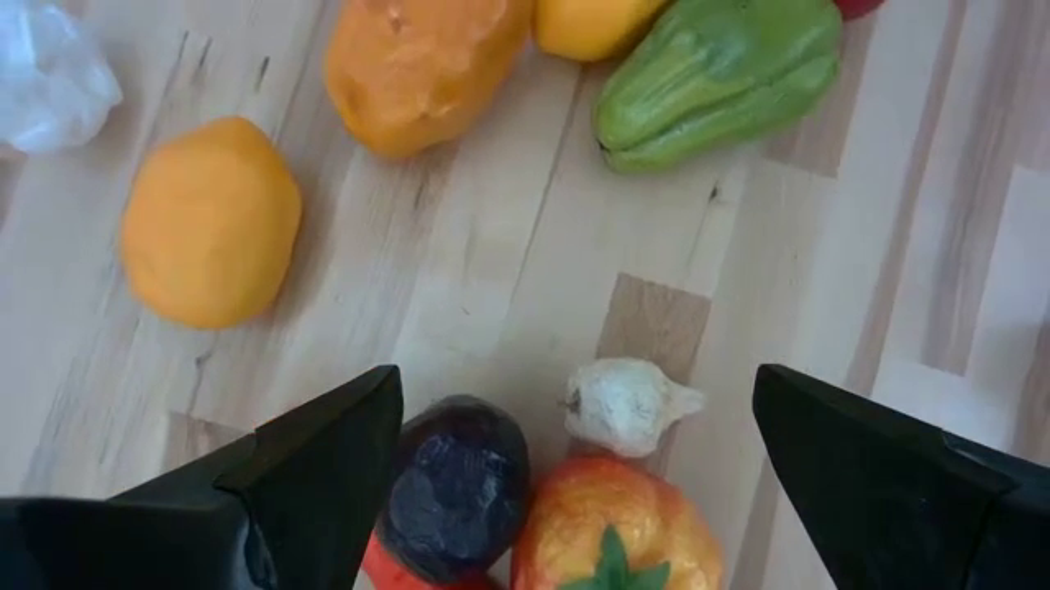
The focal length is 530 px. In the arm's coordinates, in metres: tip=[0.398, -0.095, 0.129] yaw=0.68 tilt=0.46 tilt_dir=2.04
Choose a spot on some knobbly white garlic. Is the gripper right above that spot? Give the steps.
Knobbly white garlic: pixel (625, 407)
Going straight down, the gripper lands at: (524, 372)
Gap right in the picture ≈ 0.035 m
Gap up in the picture ≈ -0.012 m
Picture right, in the arm's axes = (cos(yaw), sin(yaw)) = (cos(0.68), sin(0.68)) = (0.778, 0.629)
Picture up, in the arm's axes = (-sin(yaw), cos(yaw)) = (-0.629, 0.778)
Move = gap right · picture right + gap up · picture up = 0.035 · (0.778, 0.629) + (-0.012) · (-0.629, 0.778) = (0.035, 0.013) m
Goal = tip + move = (0.398, -0.095) + (0.035, 0.013) = (0.433, -0.082) m
Length of the move = √(0.035² + 0.013²) = 0.037 m
Lined up (within 0.02 m)? 0.037 ≥ 0.02, so no
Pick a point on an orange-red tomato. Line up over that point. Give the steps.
Orange-red tomato: pixel (616, 533)
Going straight down, the gripper lands at: (524, 372)
Gap right in the picture ≈ 0.027 m
Gap up in the picture ≈ -0.053 m
Picture right, in the arm's axes = (cos(yaw), sin(yaw)) = (cos(0.68), sin(0.68)) = (0.778, 0.629)
Picture up, in the arm's axes = (-sin(yaw), cos(yaw)) = (-0.629, 0.778)
Move = gap right · picture right + gap up · picture up = 0.027 · (0.778, 0.629) + (-0.053) · (-0.629, 0.778) = (0.054, -0.024) m
Goal = tip + move = (0.398, -0.095) + (0.054, -0.024) = (0.452, -0.119) m
Length of the move = √(0.054² + (-0.024)²) = 0.059 m
Already lined up (within 0.02 m)? 0.059 ≥ 0.02, so no
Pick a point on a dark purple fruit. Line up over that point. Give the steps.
Dark purple fruit: pixel (455, 489)
Going straight down, the gripper lands at: (524, 372)
Gap right in the picture ≈ -0.028 m
Gap up in the picture ≈ -0.036 m
Picture right, in the arm's axes = (cos(yaw), sin(yaw)) = (cos(0.68), sin(0.68)) = (0.778, 0.629)
Picture up, in the arm's axes = (-sin(yaw), cos(yaw)) = (-0.629, 0.778)
Move = gap right · picture right + gap up · picture up = -0.028 · (0.778, 0.629) + (-0.036) · (-0.629, 0.778) = (0.001, -0.046) m
Goal = tip + move = (0.398, -0.095) + (0.001, -0.046) = (0.399, -0.141) m
Length of the move = √(0.001² + (-0.046)²) = 0.046 m
Already lined up (within 0.02 m)? 0.046 ≥ 0.02, so no
